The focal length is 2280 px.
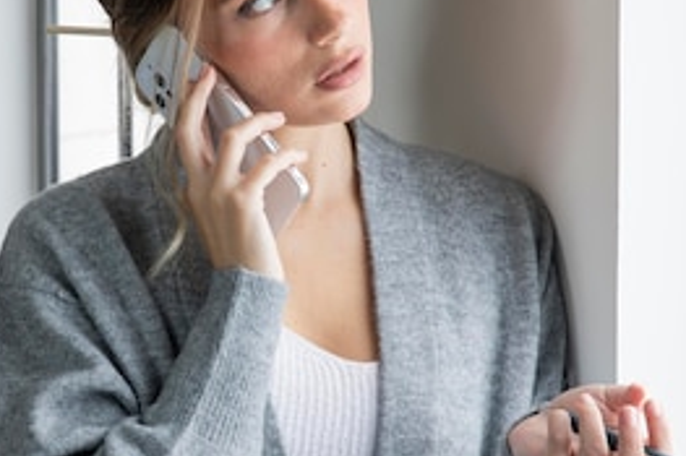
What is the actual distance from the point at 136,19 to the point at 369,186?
0.21 meters

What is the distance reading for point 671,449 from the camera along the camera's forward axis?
167cm

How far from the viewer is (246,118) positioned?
164 cm

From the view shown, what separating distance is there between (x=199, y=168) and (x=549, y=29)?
0.94 feet

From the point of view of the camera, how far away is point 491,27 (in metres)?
1.78

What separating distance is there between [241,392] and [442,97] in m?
0.40

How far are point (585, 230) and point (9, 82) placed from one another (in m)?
1.37

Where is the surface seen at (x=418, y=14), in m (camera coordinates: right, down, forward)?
(0.06, -0.17, 1.88)

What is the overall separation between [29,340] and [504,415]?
354 millimetres

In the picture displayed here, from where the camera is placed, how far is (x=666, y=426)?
150 cm

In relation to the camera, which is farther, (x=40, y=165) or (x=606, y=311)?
(x=40, y=165)

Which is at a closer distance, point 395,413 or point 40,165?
point 395,413

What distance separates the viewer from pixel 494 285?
5.57 ft

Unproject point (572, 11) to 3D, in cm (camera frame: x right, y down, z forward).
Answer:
(17, -16, 168)

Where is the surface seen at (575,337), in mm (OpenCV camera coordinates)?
(173, 82, 1715)

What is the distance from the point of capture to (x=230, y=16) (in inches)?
64.5

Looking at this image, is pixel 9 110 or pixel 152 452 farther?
pixel 9 110

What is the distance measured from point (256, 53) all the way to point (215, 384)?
248mm

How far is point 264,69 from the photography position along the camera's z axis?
1.65 meters

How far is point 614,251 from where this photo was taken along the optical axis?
5.40 ft

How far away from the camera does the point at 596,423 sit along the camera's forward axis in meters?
1.50
